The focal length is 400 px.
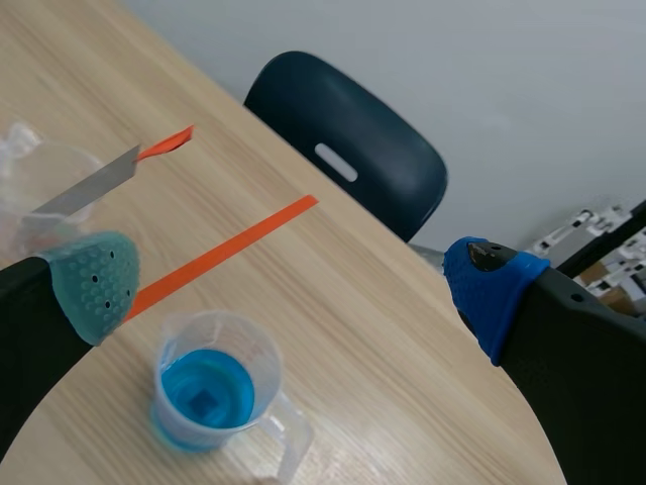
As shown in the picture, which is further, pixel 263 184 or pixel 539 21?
pixel 539 21

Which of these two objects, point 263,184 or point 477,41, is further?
point 477,41

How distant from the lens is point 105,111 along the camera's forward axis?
52.8 centimetres

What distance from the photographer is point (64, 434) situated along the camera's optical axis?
29.1 centimetres

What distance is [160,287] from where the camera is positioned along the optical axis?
40.0 cm

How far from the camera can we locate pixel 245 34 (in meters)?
1.064

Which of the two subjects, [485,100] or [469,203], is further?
[469,203]

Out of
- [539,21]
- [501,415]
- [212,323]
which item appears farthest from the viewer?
[539,21]

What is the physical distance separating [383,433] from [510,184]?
1.373 metres

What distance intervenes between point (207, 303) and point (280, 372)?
148 mm

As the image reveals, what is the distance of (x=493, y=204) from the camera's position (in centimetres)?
162.2

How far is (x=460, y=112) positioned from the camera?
4.252ft

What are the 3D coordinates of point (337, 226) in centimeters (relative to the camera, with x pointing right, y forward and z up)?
(1.2, 58.1, 2.0)

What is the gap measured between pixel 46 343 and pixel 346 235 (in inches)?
19.82

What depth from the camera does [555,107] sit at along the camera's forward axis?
128.4 cm

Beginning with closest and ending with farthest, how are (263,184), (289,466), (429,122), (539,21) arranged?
(289,466) < (263,184) < (539,21) < (429,122)

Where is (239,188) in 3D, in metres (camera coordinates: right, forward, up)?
(-0.123, 0.544, 0.072)

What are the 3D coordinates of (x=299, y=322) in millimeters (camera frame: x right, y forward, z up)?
(-34, 446, -93)

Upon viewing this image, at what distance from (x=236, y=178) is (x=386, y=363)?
0.317 meters

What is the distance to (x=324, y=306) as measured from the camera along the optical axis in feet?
1.561

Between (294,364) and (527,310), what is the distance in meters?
0.352

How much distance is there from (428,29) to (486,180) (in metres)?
0.645

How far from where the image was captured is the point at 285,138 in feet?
2.721
